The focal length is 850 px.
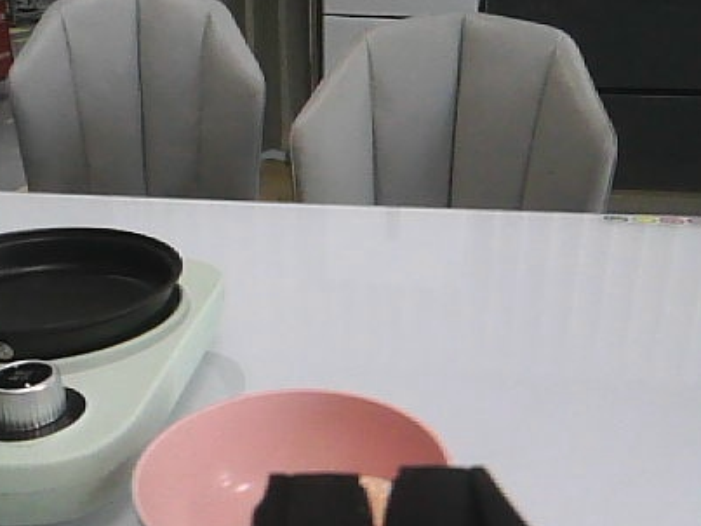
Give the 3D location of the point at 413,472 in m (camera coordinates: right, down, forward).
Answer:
(0.008, 0.028, 0.112)

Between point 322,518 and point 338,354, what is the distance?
48.7 centimetres

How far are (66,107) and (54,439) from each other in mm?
1460

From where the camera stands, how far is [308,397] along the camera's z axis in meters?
0.41

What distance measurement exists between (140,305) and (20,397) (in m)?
0.10

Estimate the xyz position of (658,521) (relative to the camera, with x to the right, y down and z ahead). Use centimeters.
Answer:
(15.2, 12.8, 42.0)

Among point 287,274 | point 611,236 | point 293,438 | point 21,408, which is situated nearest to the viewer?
point 21,408

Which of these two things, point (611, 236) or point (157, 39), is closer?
point (611, 236)

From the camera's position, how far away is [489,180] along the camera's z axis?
4.357 feet

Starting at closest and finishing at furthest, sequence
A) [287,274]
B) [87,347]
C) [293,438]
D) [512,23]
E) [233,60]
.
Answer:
1. [293,438]
2. [87,347]
3. [287,274]
4. [512,23]
5. [233,60]

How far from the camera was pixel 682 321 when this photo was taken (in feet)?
2.12

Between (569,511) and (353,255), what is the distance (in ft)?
1.26

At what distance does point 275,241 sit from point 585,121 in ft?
1.97

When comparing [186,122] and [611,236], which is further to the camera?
[186,122]

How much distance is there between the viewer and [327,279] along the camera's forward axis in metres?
0.72

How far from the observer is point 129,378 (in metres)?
0.43

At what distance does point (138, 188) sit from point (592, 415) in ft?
4.76

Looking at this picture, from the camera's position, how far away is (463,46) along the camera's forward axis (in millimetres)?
1348

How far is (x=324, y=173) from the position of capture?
1296mm

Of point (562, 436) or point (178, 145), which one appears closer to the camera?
point (562, 436)

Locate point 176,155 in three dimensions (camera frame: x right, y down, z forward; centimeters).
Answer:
(-36.1, -22.1, 179.7)

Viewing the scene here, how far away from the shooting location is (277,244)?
2.621 feet

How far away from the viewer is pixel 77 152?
174.0cm
